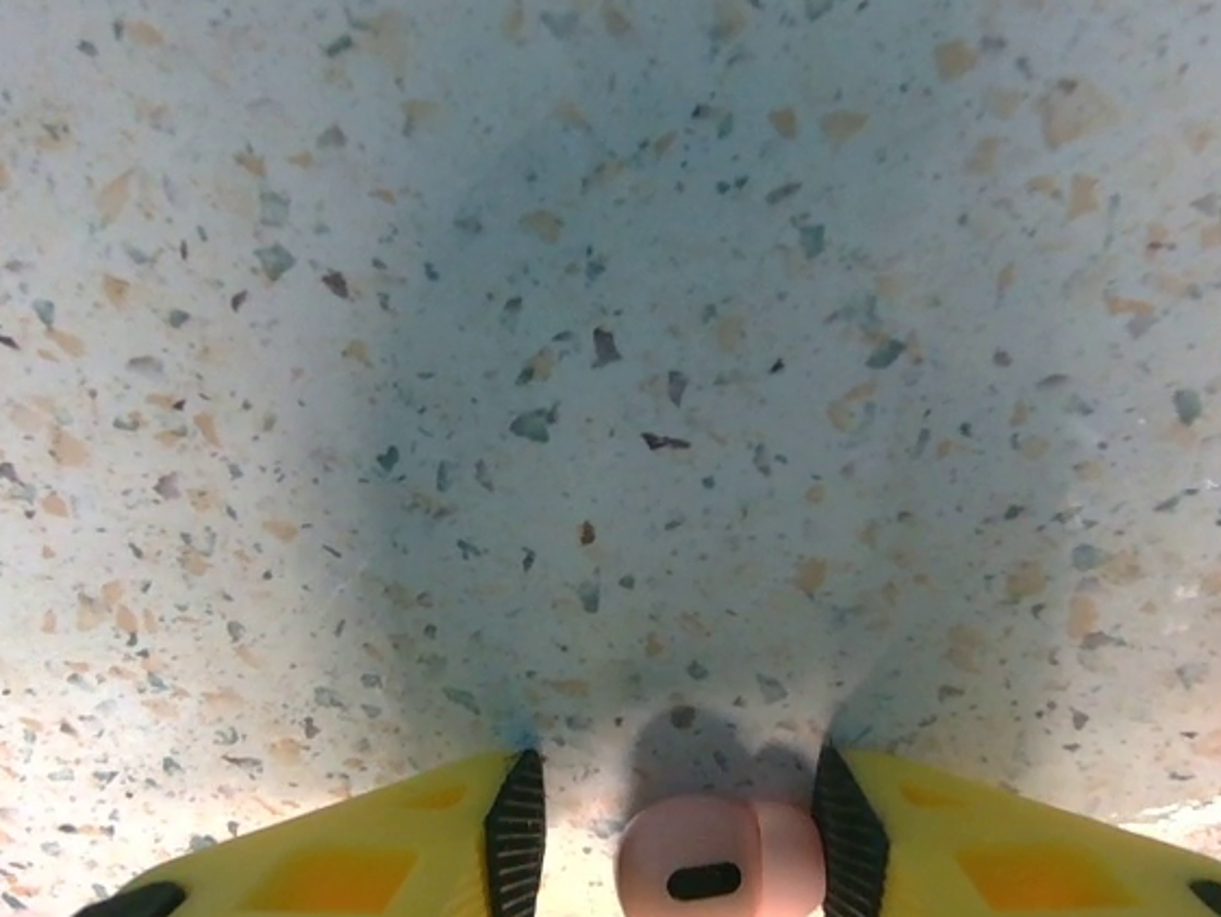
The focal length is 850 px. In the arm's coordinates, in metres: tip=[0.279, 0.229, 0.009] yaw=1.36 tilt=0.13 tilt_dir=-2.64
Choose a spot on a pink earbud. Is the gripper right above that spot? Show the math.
Pink earbud: pixel (707, 874)
Spot straight below the gripper: (678, 796)
Error right in the picture: about 0.004 m
Error up in the picture: about 0.001 m
Picture right, in the arm's axes = (cos(yaw), sin(yaw)) = (cos(1.36), sin(1.36)) = (0.209, 0.978)
Picture up, in the arm's axes = (-sin(yaw), cos(yaw)) = (-0.978, 0.209)
Move = error right * picture right + error up * picture up = 0.004 * (0.209, 0.978) + 0.001 * (-0.978, 0.209) = (0.000, 0.004) m
New position = tip + move = (0.279, 0.229) + (0.000, 0.004) = (0.279, 0.233) m
Distance to move = sqrt(0.000^2 + 0.004^2) = 0.004 m
Lined up (within 0.02 m)? 0.004 < 0.02, so yes
